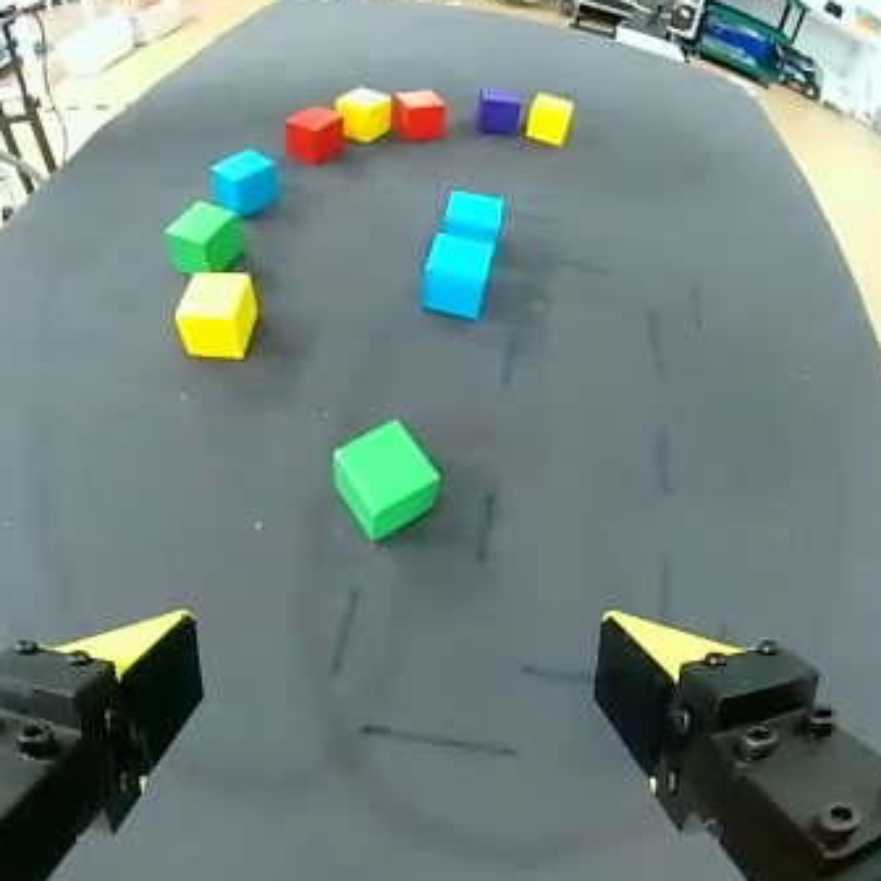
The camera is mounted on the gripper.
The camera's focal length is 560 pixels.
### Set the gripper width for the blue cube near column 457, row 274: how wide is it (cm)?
Around 3.1 centimetres across.

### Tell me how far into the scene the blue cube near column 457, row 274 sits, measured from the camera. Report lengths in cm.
26.5 centimetres, roughly.

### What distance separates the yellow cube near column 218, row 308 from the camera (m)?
Its depth is about 0.241 metres.

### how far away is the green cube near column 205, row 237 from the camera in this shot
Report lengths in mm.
It's roughly 267 millimetres from the lens.

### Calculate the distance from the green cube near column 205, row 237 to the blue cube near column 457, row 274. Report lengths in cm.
Around 13.4 centimetres.

